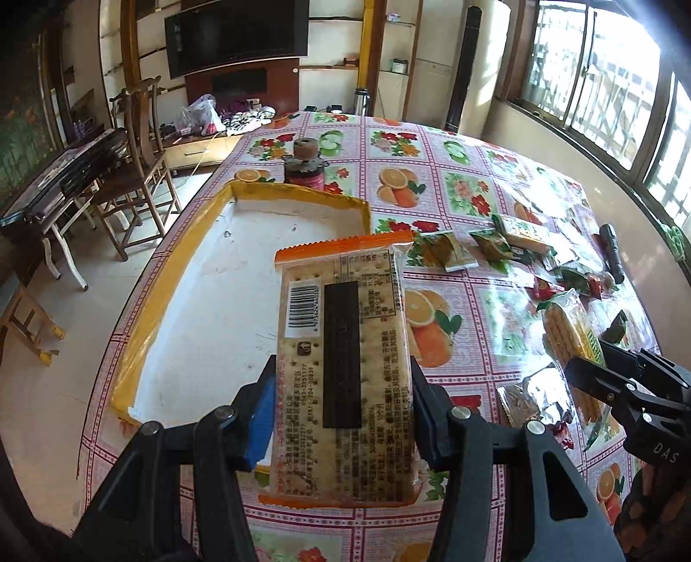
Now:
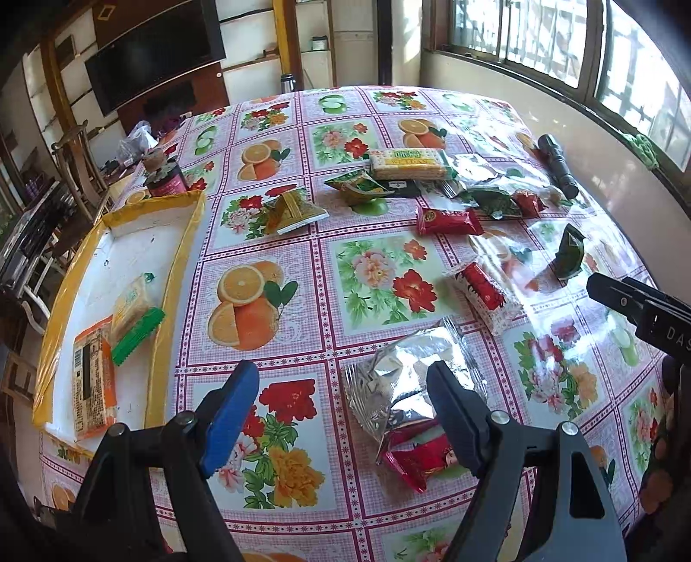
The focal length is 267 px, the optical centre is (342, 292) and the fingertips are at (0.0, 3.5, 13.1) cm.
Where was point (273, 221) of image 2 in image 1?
[430, 255]
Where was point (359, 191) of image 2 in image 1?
[501, 251]
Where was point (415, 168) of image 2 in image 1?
[532, 242]
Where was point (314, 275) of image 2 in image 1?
[472, 313]
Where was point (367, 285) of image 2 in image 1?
[507, 329]
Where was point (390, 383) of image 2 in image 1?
[536, 401]
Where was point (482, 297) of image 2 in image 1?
[569, 351]
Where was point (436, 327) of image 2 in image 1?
[549, 367]
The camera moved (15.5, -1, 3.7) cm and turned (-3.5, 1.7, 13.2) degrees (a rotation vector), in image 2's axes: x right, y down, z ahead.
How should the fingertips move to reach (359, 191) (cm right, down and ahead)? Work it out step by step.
Same point in image 1: (501, 251)
Lens distortion: too large to triangulate
Estimated depth ≈ 25.5 cm
Right of the camera ≈ 1.7 cm
Down from the camera ≈ -10.2 cm
Offset = (right, down, depth) - fingertips = (1.7, -10.2, 25.5) - (0.0, 3.5, 13.1) = (1.7, -13.7, 12.4) cm
Would the fingertips close on that exact spot? no
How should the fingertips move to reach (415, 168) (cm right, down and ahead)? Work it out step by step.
Same point in image 1: (532, 242)
Lens distortion: too large to triangulate
Estimated depth ≈ 27.2 cm
Right of the camera ≈ 8.3 cm
Down from the camera ≈ -14.1 cm
Offset = (right, down, depth) - fingertips = (8.3, -14.1, 27.2) - (0.0, 3.5, 13.1) = (8.3, -17.6, 14.1) cm
Would the fingertips close on that exact spot? no
